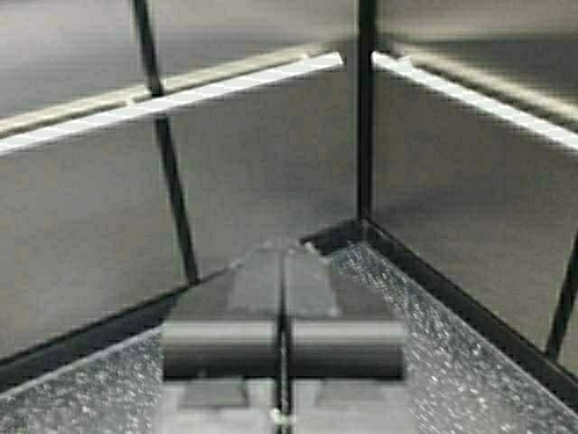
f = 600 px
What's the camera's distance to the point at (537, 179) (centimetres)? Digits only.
94.8
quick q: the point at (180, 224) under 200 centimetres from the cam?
yes
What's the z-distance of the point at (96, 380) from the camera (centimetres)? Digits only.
119.4
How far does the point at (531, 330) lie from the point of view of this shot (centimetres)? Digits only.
109.5
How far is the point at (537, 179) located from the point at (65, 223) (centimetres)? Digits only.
80.5
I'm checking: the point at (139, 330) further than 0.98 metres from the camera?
yes
